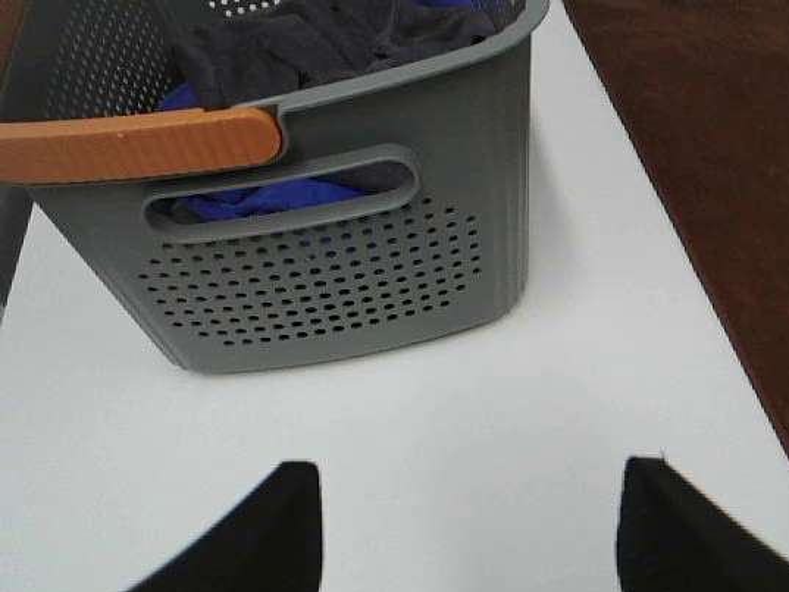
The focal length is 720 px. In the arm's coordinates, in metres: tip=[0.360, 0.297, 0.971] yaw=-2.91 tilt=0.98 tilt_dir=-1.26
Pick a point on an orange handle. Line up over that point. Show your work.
Orange handle: pixel (134, 144)
Going straight down, the gripper lands: below the picture
Error right in the picture ≈ -0.133 m
Error up in the picture ≈ 0.170 m
Picture right, in the arm's axes = (cos(yaw), sin(yaw)) = (cos(-2.91), sin(-2.91)) = (-0.973, -0.230)
Picture up, in the arm's axes = (-sin(yaw), cos(yaw)) = (0.230, -0.973)
Move = error right × picture right + error up × picture up = -0.133 × (-0.973, -0.230) + 0.170 × (0.230, -0.973) = (0.169, -0.135) m
New position = tip + move = (0.360, 0.297) + (0.169, -0.135) = (0.529, 0.162) m
Distance to move = √(0.169² + (-0.135)²) = 0.216 m
Lined up before the move (within 0.02 m)? 0.216 ≥ 0.02, so no
